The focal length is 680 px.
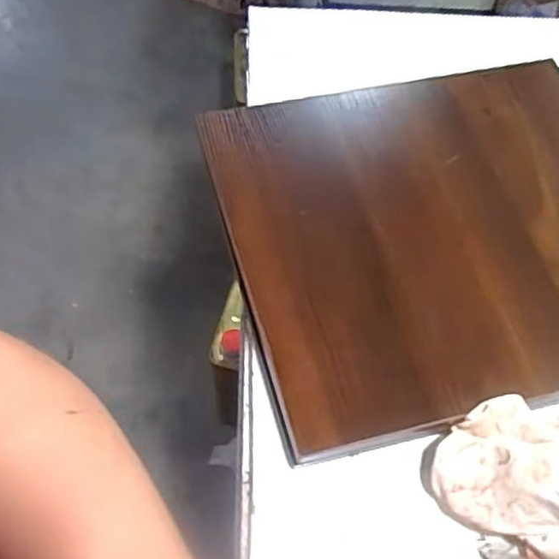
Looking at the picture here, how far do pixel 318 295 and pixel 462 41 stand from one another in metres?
0.45

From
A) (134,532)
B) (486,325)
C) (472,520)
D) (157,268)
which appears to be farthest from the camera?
(157,268)

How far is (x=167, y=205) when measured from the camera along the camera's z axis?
193.9cm

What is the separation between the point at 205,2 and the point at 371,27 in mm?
1855

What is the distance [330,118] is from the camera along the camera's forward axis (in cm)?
67.9

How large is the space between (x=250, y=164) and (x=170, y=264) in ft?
4.24

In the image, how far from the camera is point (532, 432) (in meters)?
0.49

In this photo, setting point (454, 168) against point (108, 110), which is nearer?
point (454, 168)

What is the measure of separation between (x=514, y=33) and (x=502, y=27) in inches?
0.63

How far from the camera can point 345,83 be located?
0.89 m

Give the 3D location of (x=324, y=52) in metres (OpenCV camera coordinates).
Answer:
(0.055, -0.274, 0.860)

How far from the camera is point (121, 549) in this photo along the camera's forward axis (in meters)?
0.26

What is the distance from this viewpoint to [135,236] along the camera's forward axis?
1944 millimetres

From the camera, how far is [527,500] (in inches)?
18.05

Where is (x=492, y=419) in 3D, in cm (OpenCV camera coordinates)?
(16.1, 10.7, 50.8)

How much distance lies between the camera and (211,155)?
0.65 meters

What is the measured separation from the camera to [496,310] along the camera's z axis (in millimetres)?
568

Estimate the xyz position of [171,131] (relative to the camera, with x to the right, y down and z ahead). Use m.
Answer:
(-0.318, -0.431, 2.049)

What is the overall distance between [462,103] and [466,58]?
0.20m

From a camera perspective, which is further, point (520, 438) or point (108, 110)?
point (108, 110)

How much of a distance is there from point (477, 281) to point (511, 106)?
0.21 meters

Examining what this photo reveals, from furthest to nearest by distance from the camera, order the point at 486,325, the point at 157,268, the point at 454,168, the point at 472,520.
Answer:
the point at 157,268
the point at 454,168
the point at 486,325
the point at 472,520

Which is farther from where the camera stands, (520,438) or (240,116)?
(240,116)
